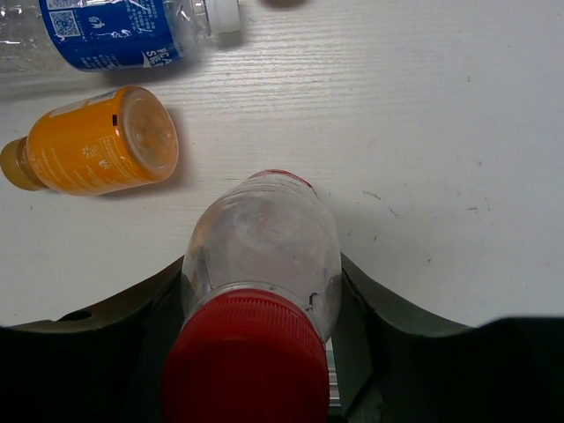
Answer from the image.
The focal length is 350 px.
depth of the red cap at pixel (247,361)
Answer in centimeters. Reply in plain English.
Looking through the camera, the red cap at pixel (247,361) is about 7.7cm away.

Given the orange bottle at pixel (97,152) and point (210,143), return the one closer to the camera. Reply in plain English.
Between the orange bottle at pixel (97,152) and point (210,143), the one that comes first in depth is the orange bottle at pixel (97,152).

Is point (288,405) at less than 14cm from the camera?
yes

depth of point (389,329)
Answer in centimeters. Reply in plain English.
Looking through the camera, point (389,329) is about 6.6cm away.

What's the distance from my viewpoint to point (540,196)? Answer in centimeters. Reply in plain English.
Relative to the camera, point (540,196) sits at a depth of 28.1cm.

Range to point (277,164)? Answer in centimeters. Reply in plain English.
Point (277,164) sits 27.9cm from the camera.

